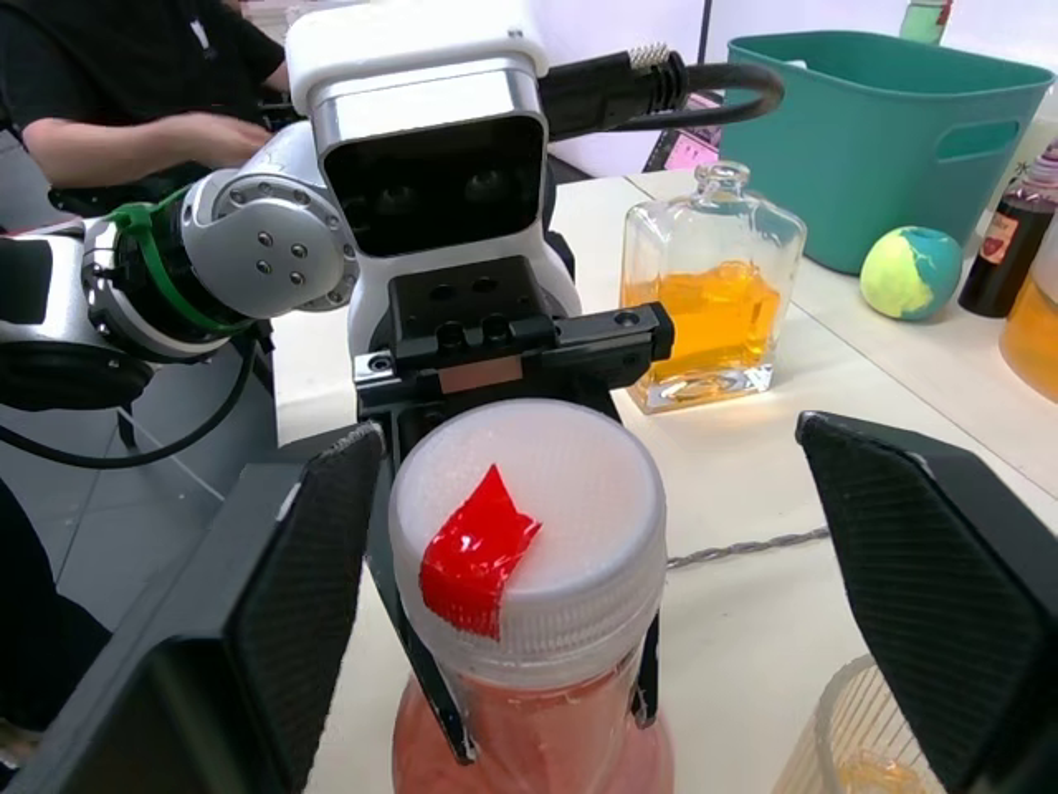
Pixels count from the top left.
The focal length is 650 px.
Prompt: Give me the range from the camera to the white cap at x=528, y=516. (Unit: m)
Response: I'd say 0.081 metres.

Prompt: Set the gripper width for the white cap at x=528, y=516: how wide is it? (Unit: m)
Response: Best guess: 0.034 metres.

